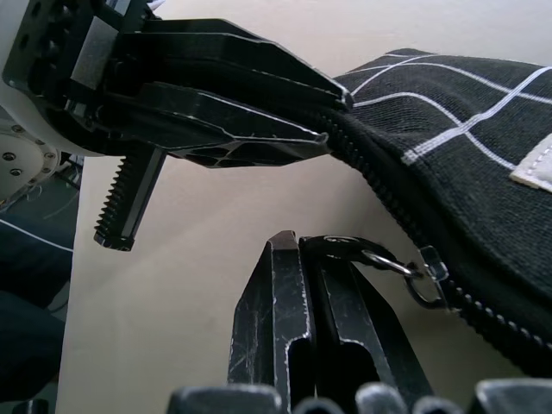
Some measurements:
distance from the black pull strap at 345,247 to the zipper slider at 429,272 (centimeters)? Use a full sentence.
The black pull strap at 345,247 and the zipper slider at 429,272 are 1.9 centimeters apart.
Of the surface at 136,216 and the zipper slider at 429,272, which sits deeper in the scene? Use a full sentence.
Comparing the zipper slider at 429,272 and the surface at 136,216, the more distant object is the surface at 136,216.
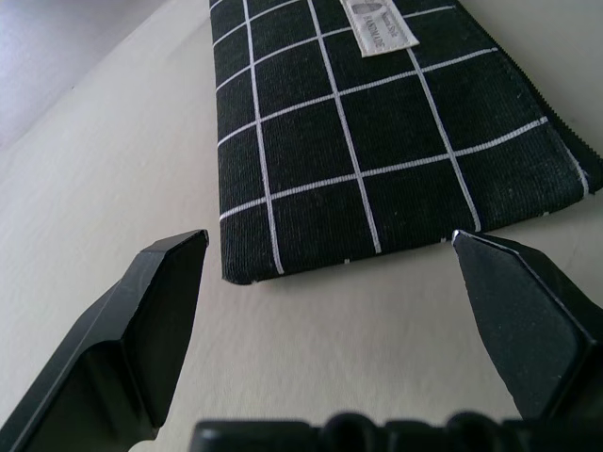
distance from the surface at 169,207 to the pouch at 378,140 (centimeters)? Use a full sentence.
The surface at 169,207 and the pouch at 378,140 are 9.8 centimeters apart.
Of the pouch at 378,140 and the surface at 228,96, which sits deeper in the scene? Use a full sentence.
Comparing the surface at 228,96 and the pouch at 378,140, the more distant object is the surface at 228,96.
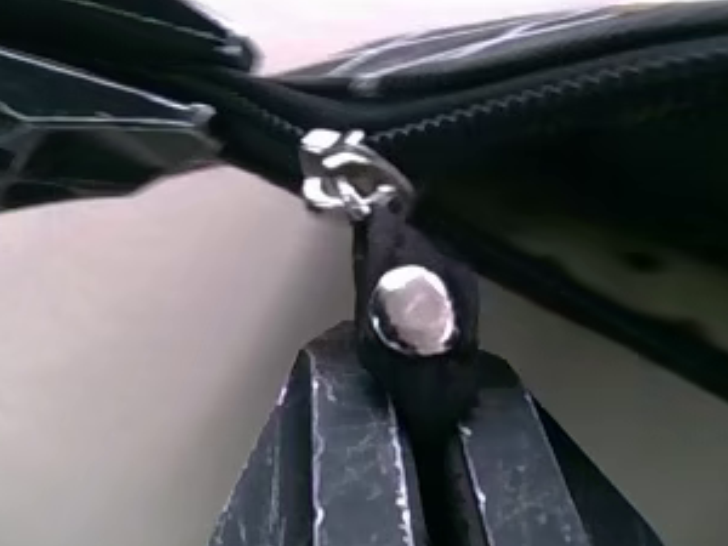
distance from the black pull strap at 408,314 to the metal slider at 348,175 (centimeters)? Use a full sentence.
The black pull strap at 408,314 and the metal slider at 348,175 are 1.6 centimeters apart.
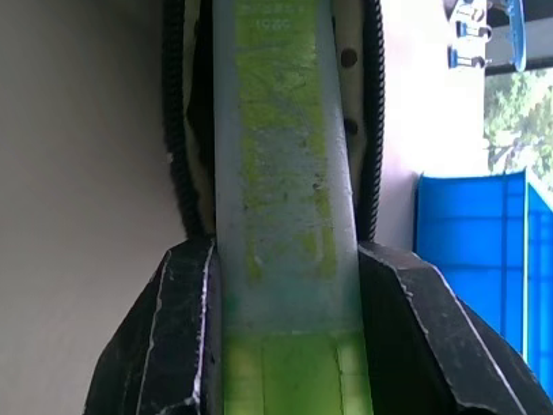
distance from the surface at 277,172 to the highlighter at 284,196 (centimeters)? Use a full sentence.
The surface at 277,172 and the highlighter at 284,196 are 0.5 centimeters apart.
